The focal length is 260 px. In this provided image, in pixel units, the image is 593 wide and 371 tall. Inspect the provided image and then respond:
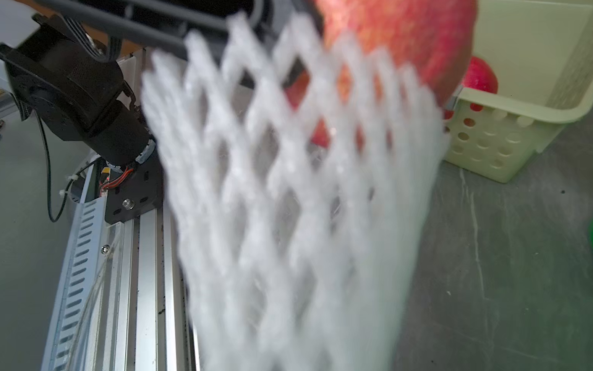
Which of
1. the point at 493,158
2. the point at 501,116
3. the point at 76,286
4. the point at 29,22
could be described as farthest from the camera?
the point at 76,286

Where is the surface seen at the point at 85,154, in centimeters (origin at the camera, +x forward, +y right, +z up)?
(39.0, -32.5, 4.4)

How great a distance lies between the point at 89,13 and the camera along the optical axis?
0.213ft

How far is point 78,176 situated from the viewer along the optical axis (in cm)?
35.9

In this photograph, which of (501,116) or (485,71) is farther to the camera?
(485,71)

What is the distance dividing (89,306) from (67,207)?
159 millimetres

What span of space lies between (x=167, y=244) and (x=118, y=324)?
7.9cm

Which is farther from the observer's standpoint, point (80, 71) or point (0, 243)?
point (0, 243)

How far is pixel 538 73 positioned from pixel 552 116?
0.172m

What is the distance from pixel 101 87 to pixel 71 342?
0.238 m

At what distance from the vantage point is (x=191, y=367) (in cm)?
20.6

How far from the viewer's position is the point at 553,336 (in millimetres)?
165

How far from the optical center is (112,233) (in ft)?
0.962

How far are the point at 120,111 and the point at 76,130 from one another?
0.173 ft

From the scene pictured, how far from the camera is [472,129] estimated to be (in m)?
0.200

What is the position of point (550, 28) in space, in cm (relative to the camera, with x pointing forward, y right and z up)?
(30.5, 28.9, 16.5)

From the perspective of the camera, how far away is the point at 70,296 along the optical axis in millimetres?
261

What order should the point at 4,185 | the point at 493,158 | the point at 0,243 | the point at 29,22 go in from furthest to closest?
the point at 4,185 > the point at 0,243 > the point at 29,22 > the point at 493,158

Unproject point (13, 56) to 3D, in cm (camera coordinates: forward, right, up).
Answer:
(21.6, -24.1, 10.1)

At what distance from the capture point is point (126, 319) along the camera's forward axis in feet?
0.781

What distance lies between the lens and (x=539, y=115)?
0.157 meters

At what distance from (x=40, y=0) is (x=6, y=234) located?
44.0cm
